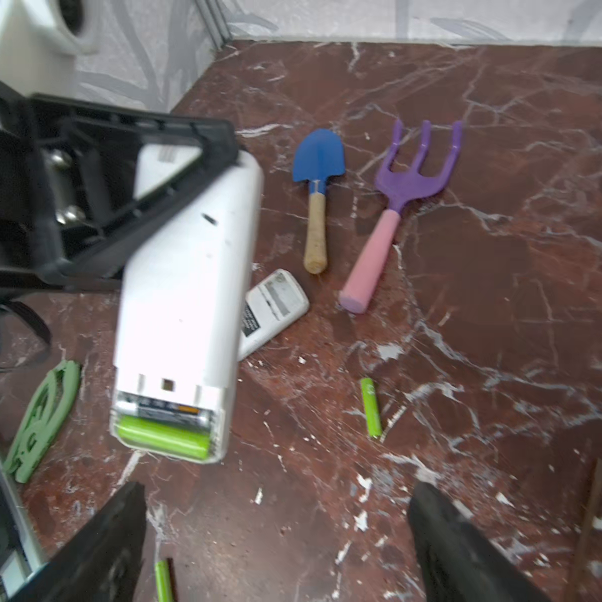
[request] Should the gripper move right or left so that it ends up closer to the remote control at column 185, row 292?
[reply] left
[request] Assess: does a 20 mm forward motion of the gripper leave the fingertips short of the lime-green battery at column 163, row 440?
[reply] yep
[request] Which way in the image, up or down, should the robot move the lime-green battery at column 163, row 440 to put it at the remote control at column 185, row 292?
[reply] up
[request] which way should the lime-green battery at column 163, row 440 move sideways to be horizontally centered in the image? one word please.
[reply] right
